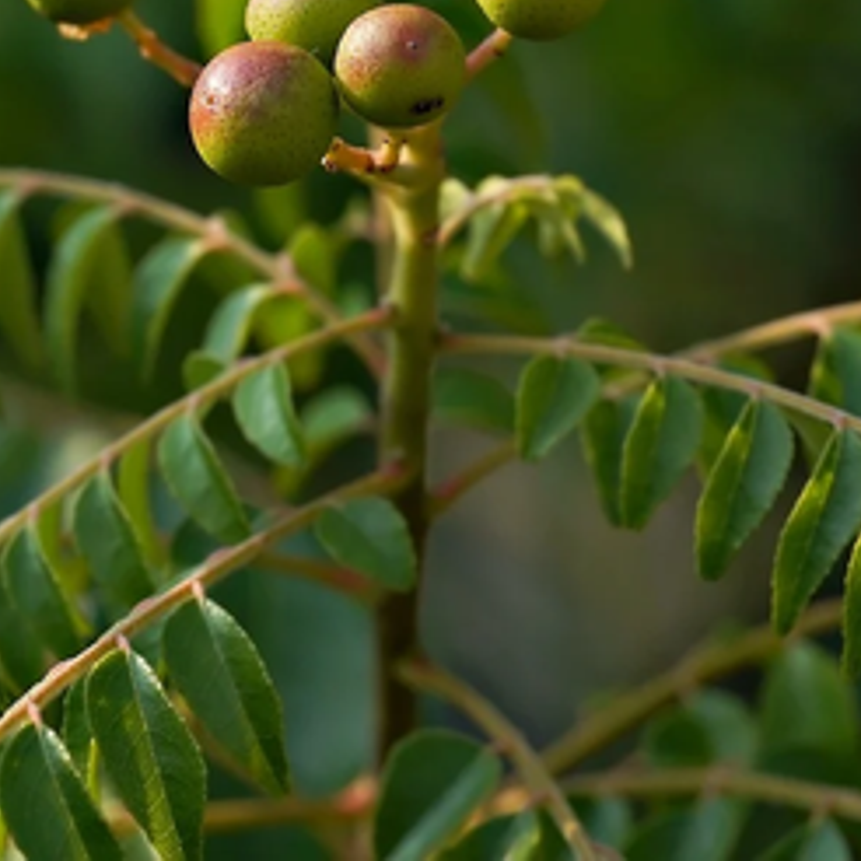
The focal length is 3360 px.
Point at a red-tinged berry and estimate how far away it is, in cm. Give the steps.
Position in the image: (264, 113)
Endpoints: (201, 155), (327, 71)
Apparent size = √((327 - 201)² + (155 - 71)²) = 151 px
Actual size ≈ 1.3 cm
Distance from the camera = focal length · actual size / apparent size = 3360 · 1.3 / 151 = 28.9 cm
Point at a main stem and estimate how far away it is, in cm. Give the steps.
Position in the image: (407, 407)
Endpoints: (386, 750), (421, 134)
Apparent size = √((421 - 386)² + (750 - 134)²) = 617 px
Actual size ≈ 6.0 cm
Distance from the camera = focal length · actual size / apparent size = 3360 · 6.0 / 617 = 32.7 cm
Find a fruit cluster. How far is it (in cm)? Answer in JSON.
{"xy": [306, 15], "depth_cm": 29.5}
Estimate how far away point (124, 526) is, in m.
0.33
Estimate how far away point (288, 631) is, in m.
0.41
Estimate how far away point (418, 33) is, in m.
0.28
